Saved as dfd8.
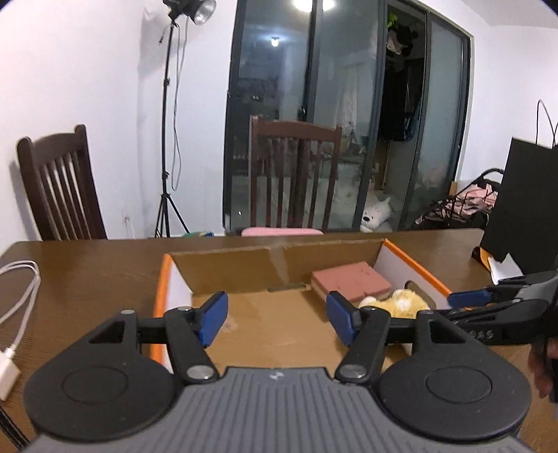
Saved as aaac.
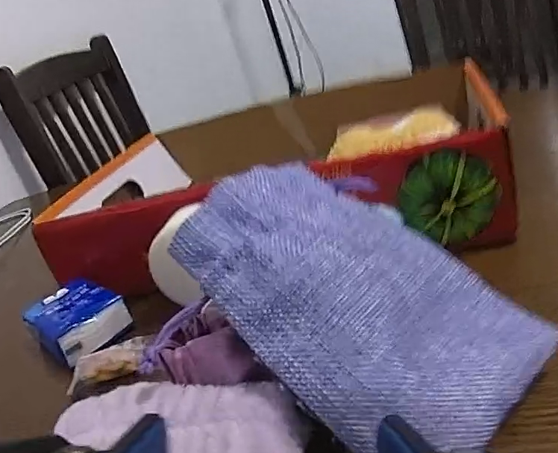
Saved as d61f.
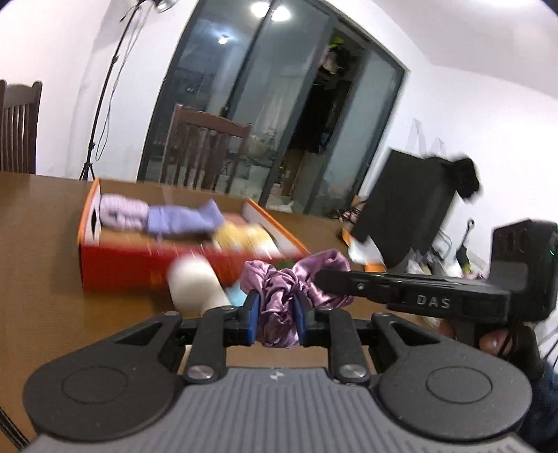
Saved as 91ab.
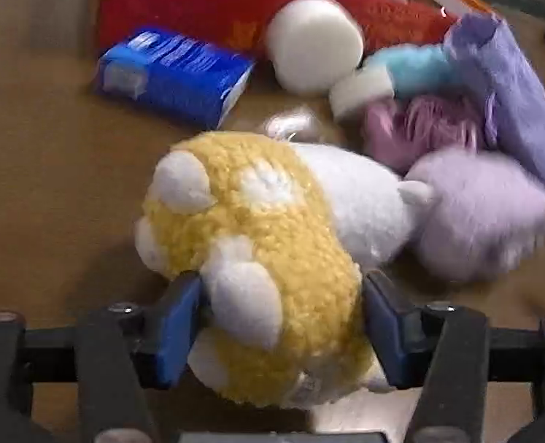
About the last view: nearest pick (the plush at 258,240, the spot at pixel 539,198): the plush at 258,240
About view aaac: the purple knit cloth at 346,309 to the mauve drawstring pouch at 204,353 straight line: 63 mm
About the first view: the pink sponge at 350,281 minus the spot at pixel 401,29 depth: -1596 mm
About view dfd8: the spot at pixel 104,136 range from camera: 939 mm
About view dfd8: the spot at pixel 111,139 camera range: 1020 mm
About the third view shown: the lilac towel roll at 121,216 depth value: 375 mm
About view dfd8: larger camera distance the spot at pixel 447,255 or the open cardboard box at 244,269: the spot at pixel 447,255
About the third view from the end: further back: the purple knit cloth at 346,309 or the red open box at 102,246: the red open box
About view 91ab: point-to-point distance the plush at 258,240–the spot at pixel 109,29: 225 mm
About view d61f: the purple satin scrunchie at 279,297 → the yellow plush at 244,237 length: 286 mm
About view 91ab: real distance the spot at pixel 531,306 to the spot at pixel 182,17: 260 mm
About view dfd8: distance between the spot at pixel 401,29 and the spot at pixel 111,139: 2923 mm
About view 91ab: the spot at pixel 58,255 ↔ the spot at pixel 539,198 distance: 231 mm
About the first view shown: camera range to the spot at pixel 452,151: 2134 mm
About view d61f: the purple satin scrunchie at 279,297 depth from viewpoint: 147 mm
